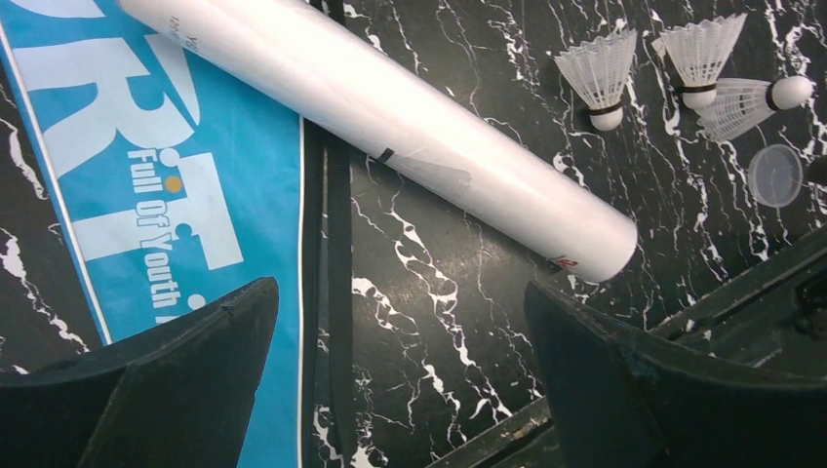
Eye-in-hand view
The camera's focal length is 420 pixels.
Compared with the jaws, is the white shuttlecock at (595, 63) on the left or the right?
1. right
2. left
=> 1. right
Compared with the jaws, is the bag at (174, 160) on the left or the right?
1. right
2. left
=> 2. left
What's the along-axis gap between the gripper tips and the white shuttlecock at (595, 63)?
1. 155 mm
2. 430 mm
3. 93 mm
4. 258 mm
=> 4. 258 mm
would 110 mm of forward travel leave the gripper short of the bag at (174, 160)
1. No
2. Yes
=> 2. Yes
